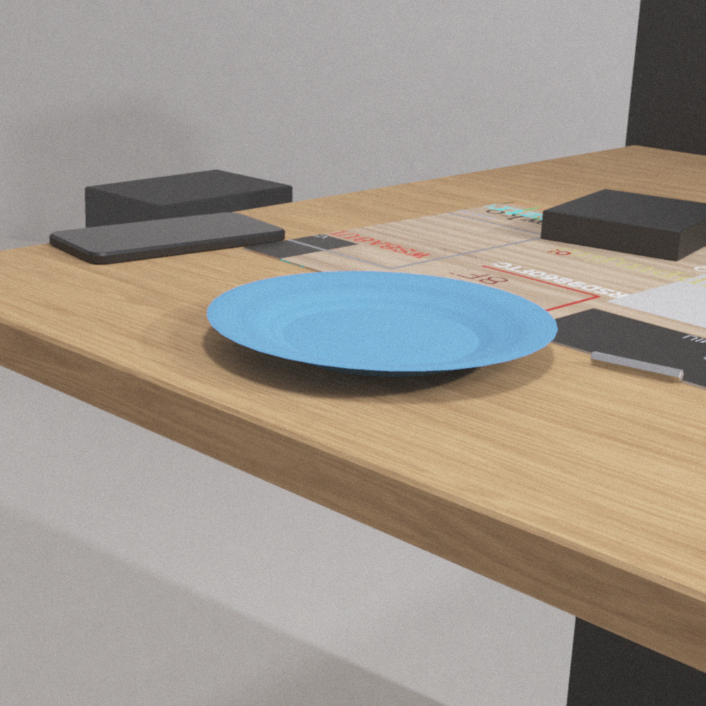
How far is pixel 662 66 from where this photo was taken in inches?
53.64

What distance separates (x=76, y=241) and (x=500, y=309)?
300mm

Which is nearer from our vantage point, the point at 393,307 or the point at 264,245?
the point at 393,307

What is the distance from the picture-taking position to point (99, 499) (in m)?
2.399

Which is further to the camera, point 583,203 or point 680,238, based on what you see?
point 583,203

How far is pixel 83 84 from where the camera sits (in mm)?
4158

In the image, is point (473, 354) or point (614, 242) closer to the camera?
point (473, 354)

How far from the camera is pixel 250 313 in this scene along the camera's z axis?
2.206 ft

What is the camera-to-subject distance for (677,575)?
0.433 meters

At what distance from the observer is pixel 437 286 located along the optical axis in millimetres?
731

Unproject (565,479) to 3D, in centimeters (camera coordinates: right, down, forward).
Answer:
(8.6, 5.1, 50.8)

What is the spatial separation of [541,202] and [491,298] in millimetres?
378

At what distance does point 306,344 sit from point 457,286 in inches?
4.85

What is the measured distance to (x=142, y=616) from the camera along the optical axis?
1.993 metres

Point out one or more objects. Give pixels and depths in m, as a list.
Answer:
- plate (382, 322): 0.690 m

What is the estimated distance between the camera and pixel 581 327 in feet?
2.326

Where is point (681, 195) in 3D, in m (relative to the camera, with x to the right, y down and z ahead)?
(0.293, -0.141, 1.122)

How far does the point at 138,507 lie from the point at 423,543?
6.325 feet
